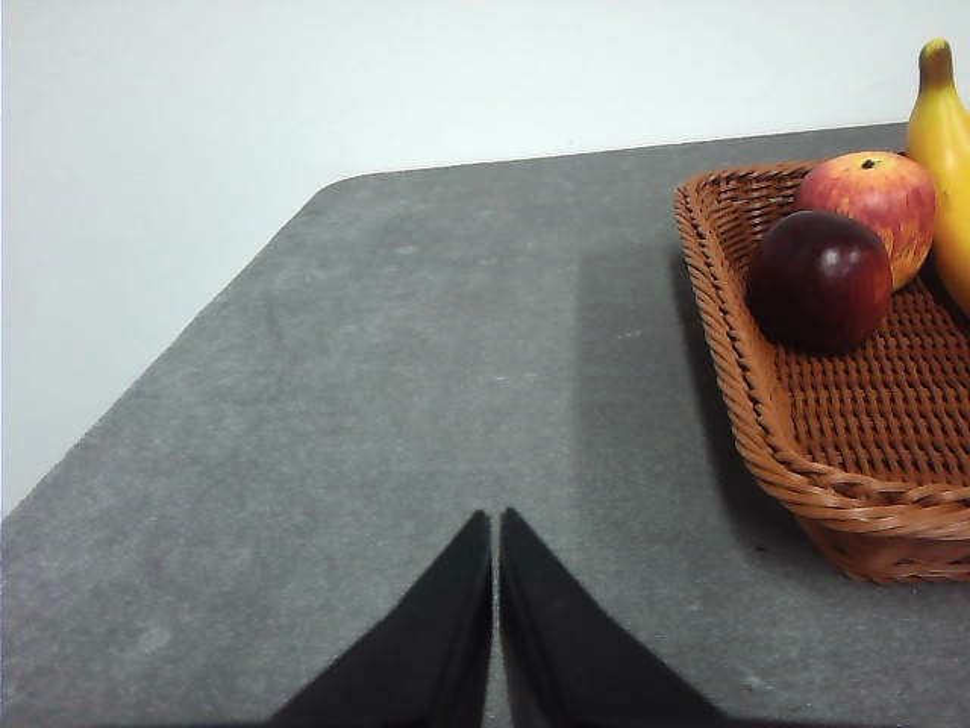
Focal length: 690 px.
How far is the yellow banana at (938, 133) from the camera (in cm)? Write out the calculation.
Real size ≈ 12.1 cm
Endpoints: (938, 38), (938, 269)
Apparent size = 269 - 38 = 231 px
Depth = focal length · real size / apparent size = 690 · 12.1 / 231 = 36.1 cm
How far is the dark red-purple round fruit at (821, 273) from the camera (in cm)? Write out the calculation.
Real size ≈ 6.5 cm
Endpoints: (803, 349), (837, 214)
Apparent size = √((837 - 803)² + (349 - 214)²) = 139 px
Depth = focal length · real size / apparent size = 690 · 6.5 / 139 = 32.3 cm
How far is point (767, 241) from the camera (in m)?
0.337
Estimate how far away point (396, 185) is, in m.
0.713
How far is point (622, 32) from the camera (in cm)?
64.4
